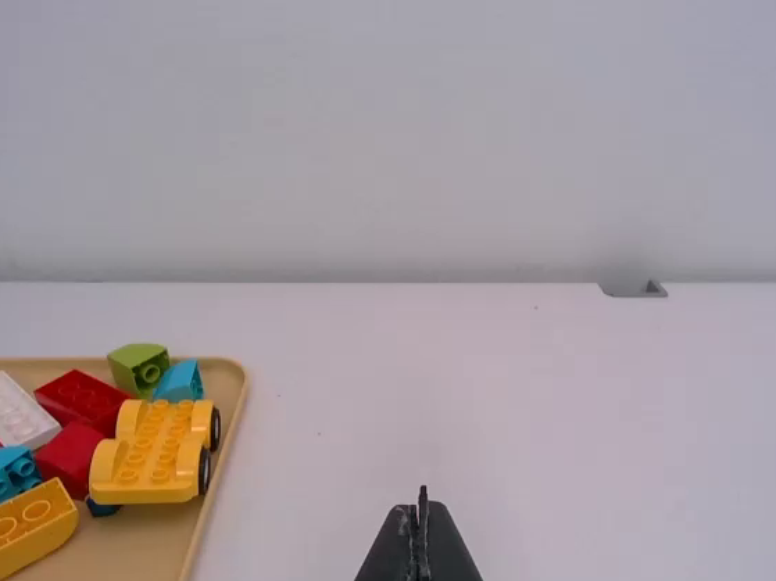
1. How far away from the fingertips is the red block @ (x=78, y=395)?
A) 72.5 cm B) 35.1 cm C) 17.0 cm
B)
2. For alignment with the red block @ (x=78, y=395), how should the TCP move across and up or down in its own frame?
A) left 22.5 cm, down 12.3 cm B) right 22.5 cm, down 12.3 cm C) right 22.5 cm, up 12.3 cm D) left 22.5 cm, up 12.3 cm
A)
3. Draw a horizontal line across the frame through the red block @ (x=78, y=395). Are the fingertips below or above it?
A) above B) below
B)
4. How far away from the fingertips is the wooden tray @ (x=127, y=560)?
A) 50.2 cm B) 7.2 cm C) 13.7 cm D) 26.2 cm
D)
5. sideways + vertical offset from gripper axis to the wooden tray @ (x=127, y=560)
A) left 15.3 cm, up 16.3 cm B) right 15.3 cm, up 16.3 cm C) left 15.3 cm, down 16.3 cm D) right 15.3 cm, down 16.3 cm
C)
